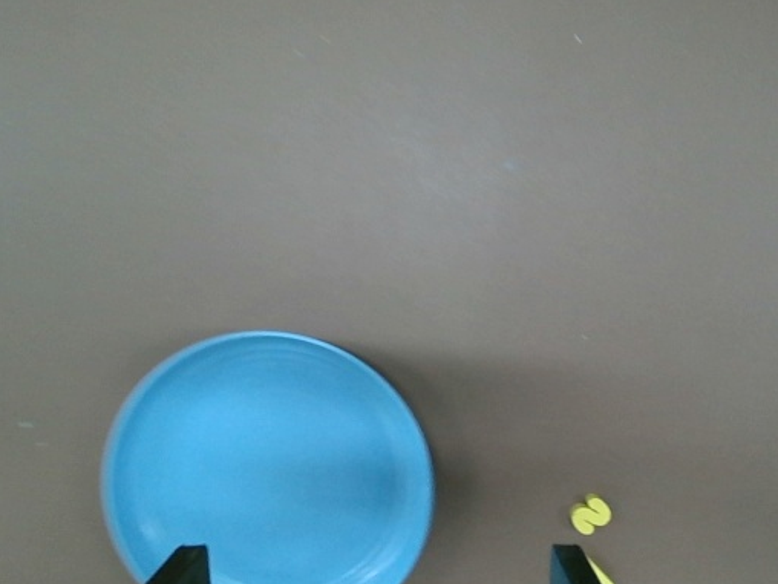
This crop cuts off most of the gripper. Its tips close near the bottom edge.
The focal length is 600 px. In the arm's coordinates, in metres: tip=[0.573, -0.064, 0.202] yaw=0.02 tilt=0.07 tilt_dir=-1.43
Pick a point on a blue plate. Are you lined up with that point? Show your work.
Blue plate: pixel (268, 483)
Where the gripper would land: (398, 390)
Error right in the picture ~ -0.084 m
Error up in the picture ~ -0.062 m
Picture right, in the arm's axes = (cos(yaw), sin(yaw)) = (cos(0.02), sin(0.02)) = (1.000, 0.020)
Picture up, in the arm's axes = (-sin(yaw), cos(yaw)) = (-0.020, 1.000)
Move = error right * picture right + error up * picture up = -0.084 * (1.000, 0.020) + (-0.062) * (-0.020, 1.000) = (-0.083, -0.064) m
New position = tip + move = (0.573, -0.064) + (-0.083, -0.064) = (0.490, -0.128) m
Length of the move = sqrt((-0.083)**2 + (-0.064)**2) = 0.105 m
Lined up (within 0.02 m)? 0.105 >= 0.02, so no
